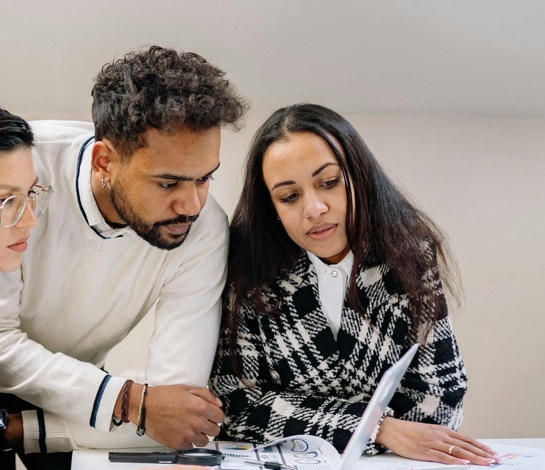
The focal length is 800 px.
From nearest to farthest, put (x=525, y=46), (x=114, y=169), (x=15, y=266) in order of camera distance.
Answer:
(x=15, y=266)
(x=114, y=169)
(x=525, y=46)

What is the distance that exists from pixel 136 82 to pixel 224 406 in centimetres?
74

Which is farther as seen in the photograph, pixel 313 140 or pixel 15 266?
pixel 313 140

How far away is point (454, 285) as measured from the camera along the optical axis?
307cm

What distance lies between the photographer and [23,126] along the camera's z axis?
1.35 m

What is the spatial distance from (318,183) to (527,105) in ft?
5.26

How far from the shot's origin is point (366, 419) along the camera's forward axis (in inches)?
44.5

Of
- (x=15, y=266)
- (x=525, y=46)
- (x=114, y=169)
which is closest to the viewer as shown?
(x=15, y=266)

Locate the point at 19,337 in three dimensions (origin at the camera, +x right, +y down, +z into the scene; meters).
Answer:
(-0.54, 0.22, 1.67)

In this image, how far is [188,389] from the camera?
1.59 meters

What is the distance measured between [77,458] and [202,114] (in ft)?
2.33

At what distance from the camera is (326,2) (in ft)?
8.39

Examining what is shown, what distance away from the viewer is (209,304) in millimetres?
1785

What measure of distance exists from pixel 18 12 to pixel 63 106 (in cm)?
47

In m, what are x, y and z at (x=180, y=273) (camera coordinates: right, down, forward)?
(-0.21, 0.09, 1.80)

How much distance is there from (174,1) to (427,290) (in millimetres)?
1289

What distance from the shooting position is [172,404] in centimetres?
155

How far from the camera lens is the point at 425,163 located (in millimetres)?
3141

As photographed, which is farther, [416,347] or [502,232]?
[502,232]

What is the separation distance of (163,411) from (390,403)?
1.79 feet

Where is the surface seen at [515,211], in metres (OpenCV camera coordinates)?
(0.95, -0.09, 3.19)

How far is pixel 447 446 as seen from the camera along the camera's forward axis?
1.57 meters

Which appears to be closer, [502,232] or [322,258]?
[322,258]
